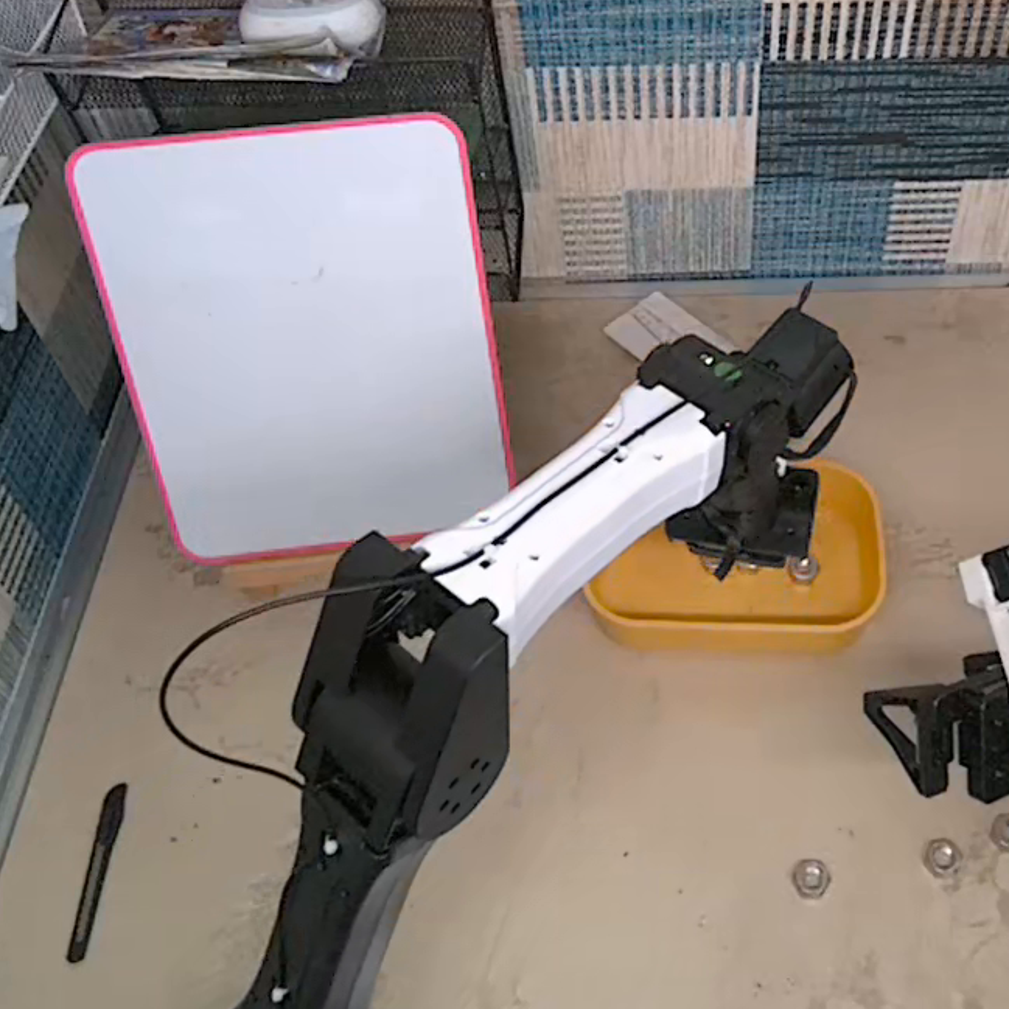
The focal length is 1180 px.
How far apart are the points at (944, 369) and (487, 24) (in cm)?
53.8
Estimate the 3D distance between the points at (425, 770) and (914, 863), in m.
0.47
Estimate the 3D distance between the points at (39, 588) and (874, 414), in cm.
77.4
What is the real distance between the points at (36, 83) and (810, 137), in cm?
65.8
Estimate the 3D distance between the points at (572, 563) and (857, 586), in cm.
48.1
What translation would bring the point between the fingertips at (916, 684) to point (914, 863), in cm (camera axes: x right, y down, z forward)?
1.2, 14.6, 6.6
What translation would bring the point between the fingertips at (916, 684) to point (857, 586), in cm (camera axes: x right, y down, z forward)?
-0.7, -3.3, 20.8
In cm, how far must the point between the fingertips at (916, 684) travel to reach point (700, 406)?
28.0
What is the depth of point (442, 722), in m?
0.52
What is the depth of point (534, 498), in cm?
58.7
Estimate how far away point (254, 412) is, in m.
0.92
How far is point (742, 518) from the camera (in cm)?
77.1
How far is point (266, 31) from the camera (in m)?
0.88
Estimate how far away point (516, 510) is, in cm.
58.1
